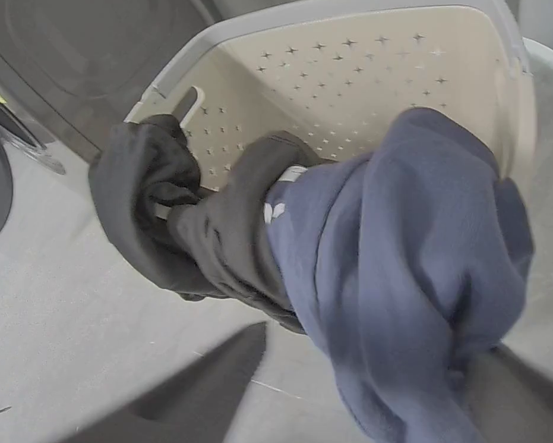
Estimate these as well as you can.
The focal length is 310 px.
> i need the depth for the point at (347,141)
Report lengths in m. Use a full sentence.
Looking through the camera, the point at (347,141) is about 0.481m away.
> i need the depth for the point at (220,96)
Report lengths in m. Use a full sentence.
Looking through the camera, the point at (220,96) is about 0.417m away.
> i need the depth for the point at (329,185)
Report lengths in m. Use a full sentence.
Looking through the camera, the point at (329,185) is about 0.151m away.
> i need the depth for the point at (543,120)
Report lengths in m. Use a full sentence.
Looking through the camera, the point at (543,120) is about 0.422m away.
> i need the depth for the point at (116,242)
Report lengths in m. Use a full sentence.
Looking through the camera, the point at (116,242) is about 0.264m away.
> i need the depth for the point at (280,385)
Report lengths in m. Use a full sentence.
Looking through the camera, the point at (280,385) is about 0.484m away.
